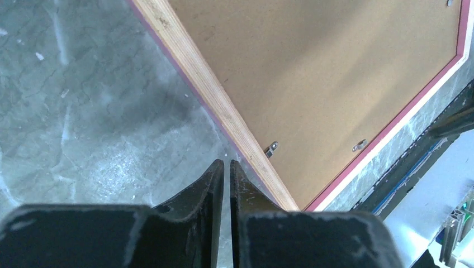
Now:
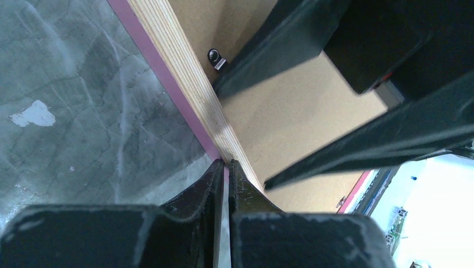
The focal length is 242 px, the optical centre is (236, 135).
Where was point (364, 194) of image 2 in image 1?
[415, 141]
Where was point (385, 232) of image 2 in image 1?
[452, 207]
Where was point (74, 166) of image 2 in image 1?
out of view
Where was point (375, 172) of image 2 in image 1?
[433, 116]
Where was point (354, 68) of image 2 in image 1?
out of view
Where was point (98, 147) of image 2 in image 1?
out of view
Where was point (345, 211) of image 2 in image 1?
[380, 148]
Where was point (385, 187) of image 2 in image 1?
[449, 141]
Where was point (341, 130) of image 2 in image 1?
[366, 27]
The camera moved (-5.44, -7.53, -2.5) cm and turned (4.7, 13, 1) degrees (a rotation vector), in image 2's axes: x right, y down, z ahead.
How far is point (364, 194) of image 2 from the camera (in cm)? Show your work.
In image 1: (415, 141)
Lens distortion: small
With the camera's turn undone = (415, 141) rotated by (-4.7, -13, -1) degrees = (342, 157)
Disparity in y = 157 - 194 = -37 px
Pixels from centre = 157 - 135 = 22 px
Depth = (focal length · move down - pixels from centre · move ahead) / disparity = (242 · (-7.53) - 22 · (-2.5)) / (-37) = (-1822.26 - (-55)) / (-37) = -1767.26 / (-37) = 47.8 cm
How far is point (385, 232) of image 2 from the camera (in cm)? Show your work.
In image 1: (452, 207)
Lens distortion: small
With the camera's turn undone = (452, 207) rotated by (-4.7, -13, -1) degrees = (374, 213)
Disparity in y = 213 - 232 = -19 px
Pixels from centre = 213 - 135 = 78 px
Depth = (focal length · move down - pixels from centre · move ahead) / disparity = (242 · (-7.53) - 78 · (-2.5)) / (-19) = (-1822.26 - (-195)) / (-19) = -1627.26 / (-19) = 85.6 cm
